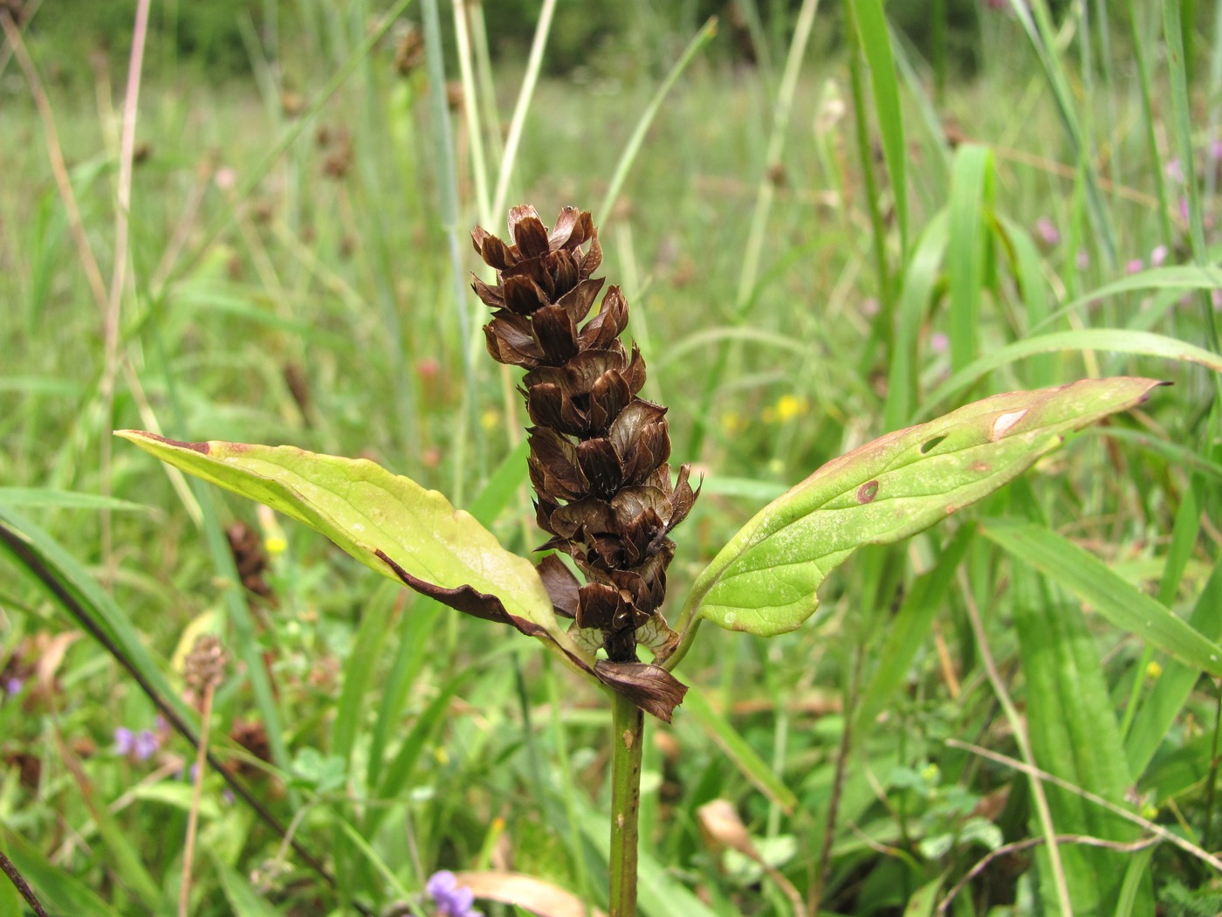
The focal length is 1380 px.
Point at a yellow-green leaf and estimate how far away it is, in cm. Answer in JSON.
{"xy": [889, 498], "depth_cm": 10.9}
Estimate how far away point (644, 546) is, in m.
0.116
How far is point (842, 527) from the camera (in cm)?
11.1
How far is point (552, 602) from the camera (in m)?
0.120
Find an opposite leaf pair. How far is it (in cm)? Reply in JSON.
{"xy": [632, 486], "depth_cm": 11.5}
